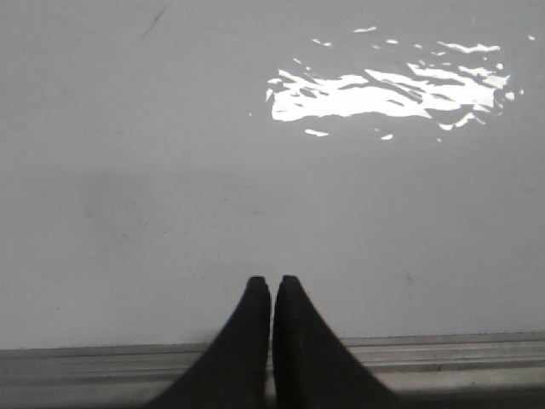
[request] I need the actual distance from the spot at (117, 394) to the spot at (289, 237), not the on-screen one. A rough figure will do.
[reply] 8 cm
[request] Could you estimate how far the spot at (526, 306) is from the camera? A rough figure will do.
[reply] 17 cm
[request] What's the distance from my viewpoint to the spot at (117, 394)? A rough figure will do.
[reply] 14 cm
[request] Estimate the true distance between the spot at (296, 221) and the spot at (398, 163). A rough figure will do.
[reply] 5 cm
